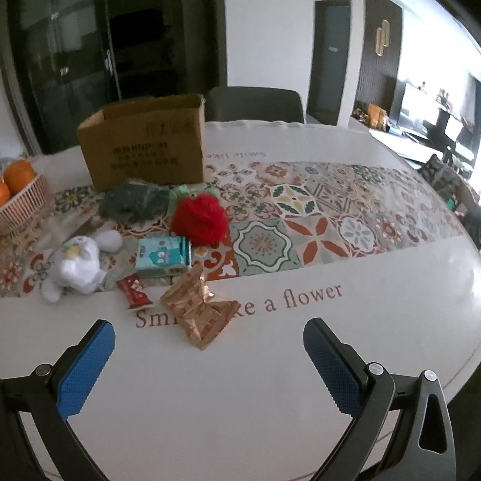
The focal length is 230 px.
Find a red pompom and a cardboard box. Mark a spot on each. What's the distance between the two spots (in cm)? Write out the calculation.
Red pompom: at (199, 219), depth ~ 29.9 cm
Cardboard box: at (146, 139), depth ~ 35.4 cm
Gap across the image ~ 18.4 cm
Depth gap = 35.4 - 29.9 = 5.5 cm
Total distance = sqrt(gap across the image**2 + depth gap**2) = sqrt(18.4**2 + 5.5**2) = 19.2 cm
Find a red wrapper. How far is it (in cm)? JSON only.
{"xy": [130, 284], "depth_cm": 27.8}
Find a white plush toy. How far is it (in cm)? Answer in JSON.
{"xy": [76, 262], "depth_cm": 25.2}
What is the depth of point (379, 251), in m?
0.32
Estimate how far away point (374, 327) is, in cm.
23.9
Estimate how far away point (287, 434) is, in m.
0.17
